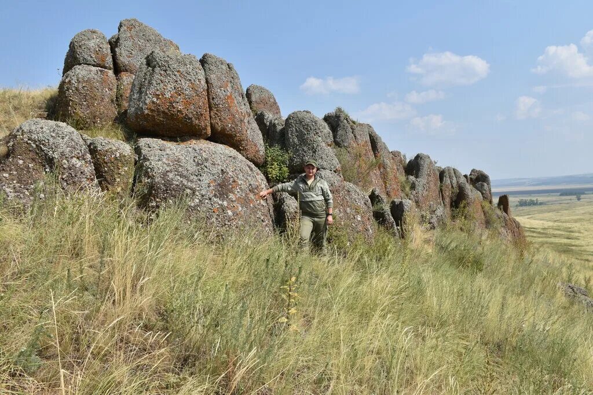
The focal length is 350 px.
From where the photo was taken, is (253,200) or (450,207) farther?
(450,207)

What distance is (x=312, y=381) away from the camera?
10.0 ft

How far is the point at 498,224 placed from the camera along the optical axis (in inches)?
811

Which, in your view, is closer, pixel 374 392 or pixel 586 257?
pixel 374 392

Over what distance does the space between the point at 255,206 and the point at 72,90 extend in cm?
515

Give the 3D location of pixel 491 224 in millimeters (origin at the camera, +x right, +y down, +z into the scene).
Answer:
(11299, 1578, 20484)

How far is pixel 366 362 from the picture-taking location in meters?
3.32

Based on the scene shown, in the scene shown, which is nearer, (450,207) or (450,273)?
(450,273)

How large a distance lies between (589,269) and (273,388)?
74.4ft

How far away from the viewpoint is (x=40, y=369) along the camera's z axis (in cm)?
239

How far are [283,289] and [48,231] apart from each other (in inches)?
106

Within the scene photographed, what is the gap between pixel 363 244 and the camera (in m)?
8.20

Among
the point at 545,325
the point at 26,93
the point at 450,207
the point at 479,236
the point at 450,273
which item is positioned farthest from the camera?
the point at 450,207

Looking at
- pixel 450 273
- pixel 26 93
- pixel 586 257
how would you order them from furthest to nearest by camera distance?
pixel 586 257 > pixel 26 93 > pixel 450 273

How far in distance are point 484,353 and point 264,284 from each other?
2815mm

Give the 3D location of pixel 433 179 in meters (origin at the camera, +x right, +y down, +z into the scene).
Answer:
(7.38, -0.97, 19.03)

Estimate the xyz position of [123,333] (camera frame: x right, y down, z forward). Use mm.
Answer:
(-1375, 1087, 2811)

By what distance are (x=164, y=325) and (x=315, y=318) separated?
1.71 m

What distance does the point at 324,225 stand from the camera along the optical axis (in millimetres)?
7707

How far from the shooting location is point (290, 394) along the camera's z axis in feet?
9.35

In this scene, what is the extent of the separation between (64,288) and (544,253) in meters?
22.4

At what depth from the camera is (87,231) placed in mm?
3912

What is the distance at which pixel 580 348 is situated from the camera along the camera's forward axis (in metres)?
5.22
